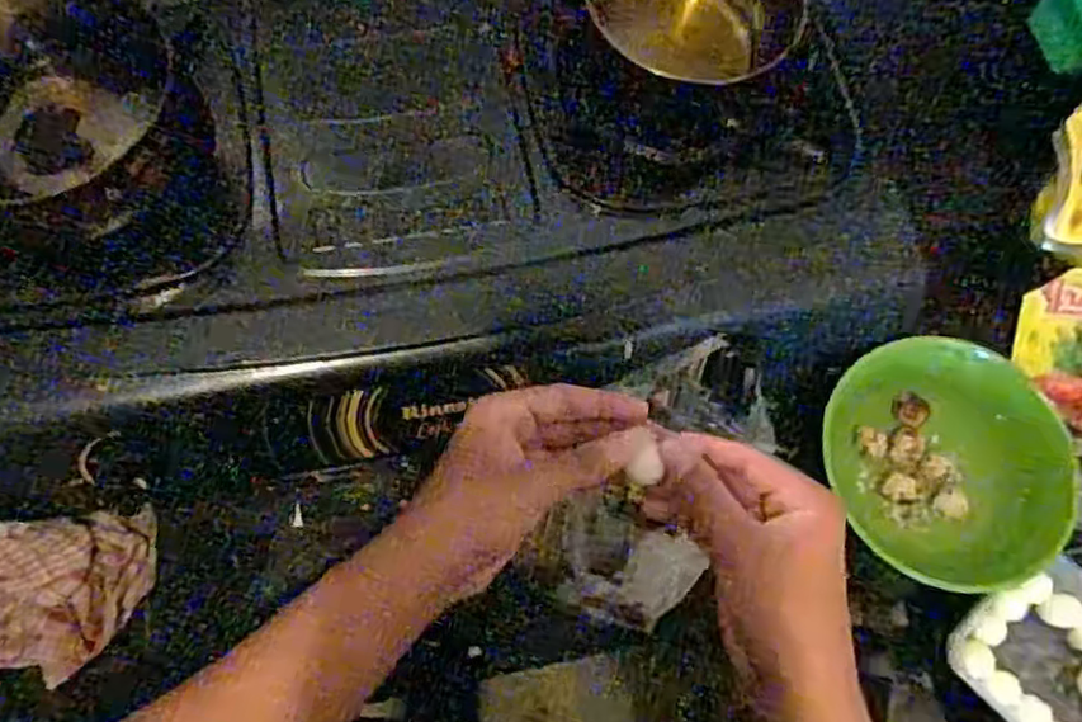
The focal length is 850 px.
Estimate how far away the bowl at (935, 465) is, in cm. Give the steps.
Endpoints: (952, 339), (954, 593)
Actual span ≈ 18.3 cm
Span in the image = √((954 − 952)² + (593 − 339)²) = 254 px
Depth = focal length × actual span ÷ span in the image = 850 × 18.3 ÷ 254 = 61.2 cm
